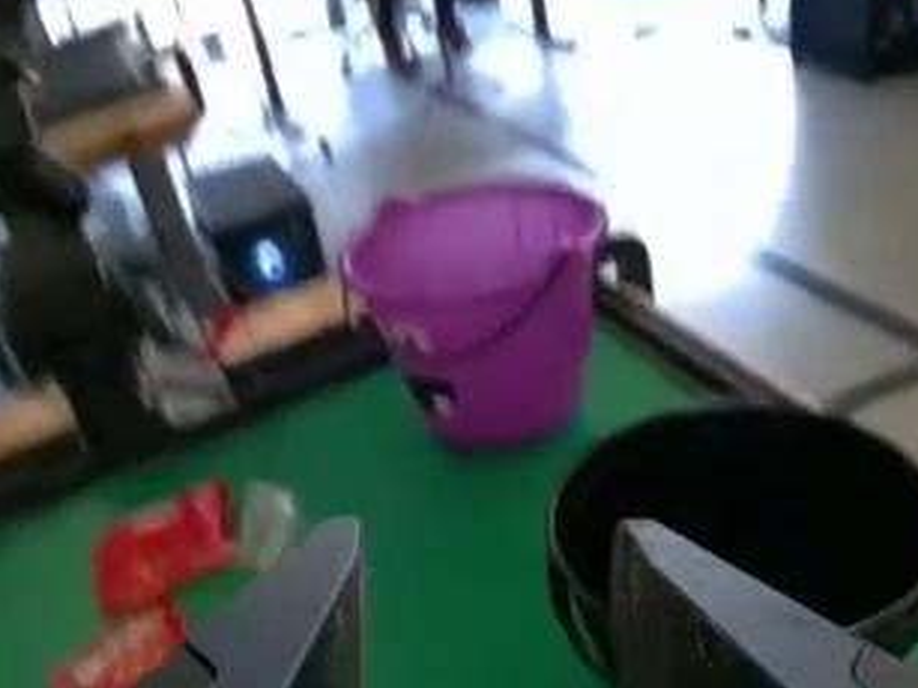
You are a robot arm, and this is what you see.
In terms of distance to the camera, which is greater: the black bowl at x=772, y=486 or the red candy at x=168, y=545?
The red candy
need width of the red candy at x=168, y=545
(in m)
Around 0.091 meters
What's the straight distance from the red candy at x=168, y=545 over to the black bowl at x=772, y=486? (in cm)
Around 35.8 centimeters
